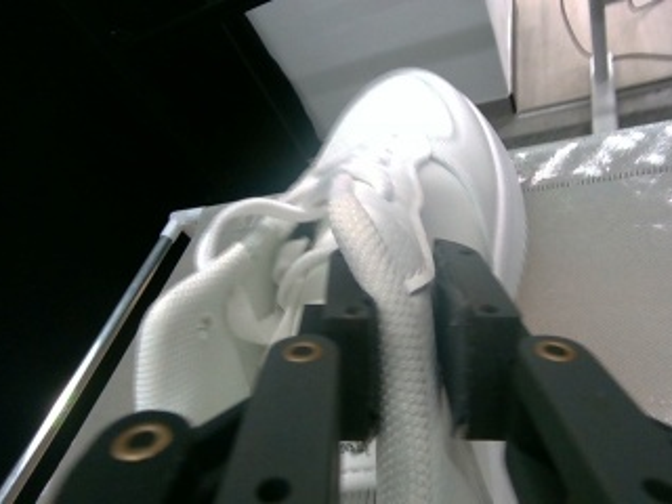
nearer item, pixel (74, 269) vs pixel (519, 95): pixel (74, 269)
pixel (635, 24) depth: 157 cm
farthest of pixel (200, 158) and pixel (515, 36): pixel (515, 36)
